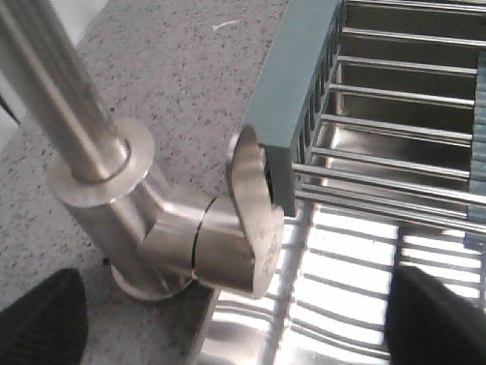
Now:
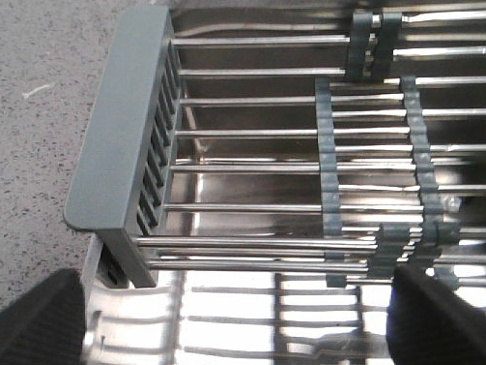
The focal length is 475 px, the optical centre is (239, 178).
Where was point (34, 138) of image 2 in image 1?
[218, 64]
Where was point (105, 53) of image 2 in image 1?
[287, 0]
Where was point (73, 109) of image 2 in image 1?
[254, 44]
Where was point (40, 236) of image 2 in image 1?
[218, 144]
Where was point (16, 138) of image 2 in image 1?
[204, 62]
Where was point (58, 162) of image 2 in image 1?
[237, 86]
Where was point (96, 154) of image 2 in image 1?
[271, 84]
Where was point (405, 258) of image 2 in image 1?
out of view
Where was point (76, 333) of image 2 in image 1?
on the gripper
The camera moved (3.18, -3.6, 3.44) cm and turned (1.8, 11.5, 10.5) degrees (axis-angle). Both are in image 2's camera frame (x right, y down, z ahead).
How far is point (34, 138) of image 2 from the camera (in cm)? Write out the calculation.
Match in image 1: (218, 64)
Lens distortion: small
Corrected for the turn = (218, 64) rotated by (-1.8, -11.5, -10.5) degrees = (101, 91)
Shift in x = 101 - 34 = 67 px
Pixels from centre = 101 - 239 = -138 px
Depth = (focal length × move right - pixels from centre × move ahead) / shift = (475 × 3.18 - (-138) × 3.44) / 67 = (1510.5 - (-474.72)) / 67 = 1985.22 / 67 = 29.6 cm
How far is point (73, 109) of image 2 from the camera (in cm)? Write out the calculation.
Match in image 1: (254, 44)
Lens distortion: small
Corrected for the turn = (254, 44) rotated by (-1.8, -11.5, -10.5) degrees = (135, 66)
Shift in x = 135 - 73 = 62 px
Pixels from centre = 135 - 239 = -104 px
Depth = (focal length × move right - pixels from centre × move ahead) / shift = (475 × 3.18 - (-104) × 3.44) / 62 = (1510.5 - (-357.76)) / 62 = 1868.26 / 62 = 30.1 cm
